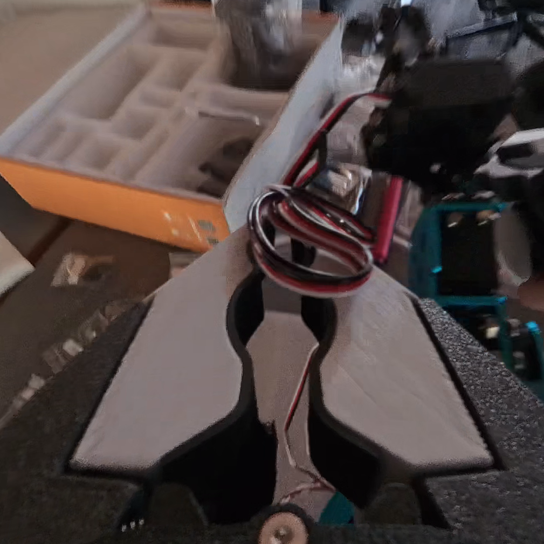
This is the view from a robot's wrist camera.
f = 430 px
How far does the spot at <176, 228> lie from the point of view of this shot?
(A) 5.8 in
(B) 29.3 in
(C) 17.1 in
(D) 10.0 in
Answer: (C)
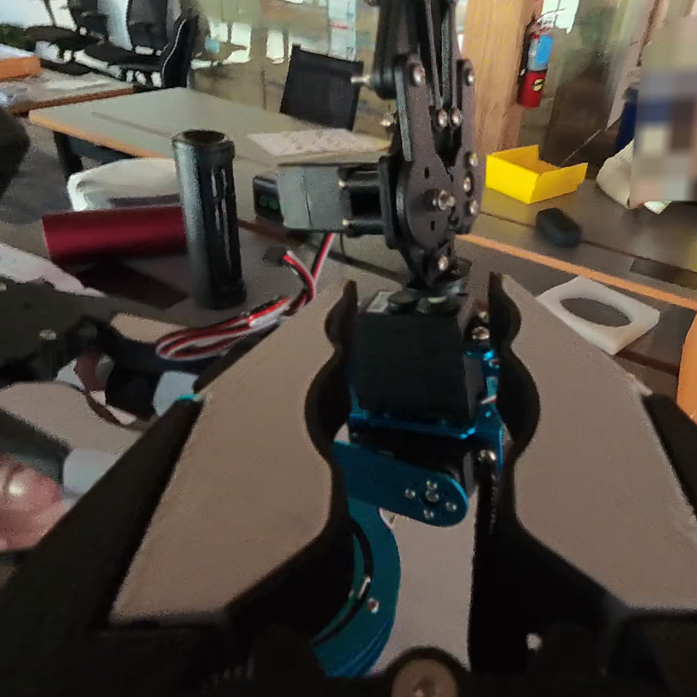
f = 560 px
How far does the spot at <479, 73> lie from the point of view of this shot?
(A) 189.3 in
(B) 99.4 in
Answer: (B)
